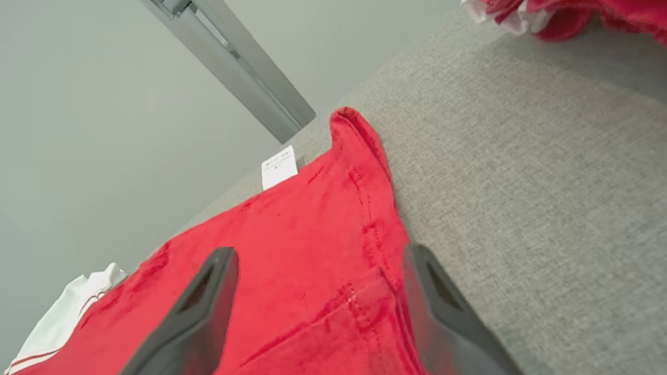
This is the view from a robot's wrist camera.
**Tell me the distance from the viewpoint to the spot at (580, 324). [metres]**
~0.117 m

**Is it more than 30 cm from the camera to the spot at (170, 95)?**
yes

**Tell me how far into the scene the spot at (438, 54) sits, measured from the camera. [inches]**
~10.8 in

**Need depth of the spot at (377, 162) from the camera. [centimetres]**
~21.3 cm

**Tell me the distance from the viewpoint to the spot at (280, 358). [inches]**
~6.1 in

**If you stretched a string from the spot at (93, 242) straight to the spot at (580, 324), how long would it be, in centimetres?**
~76.1 cm

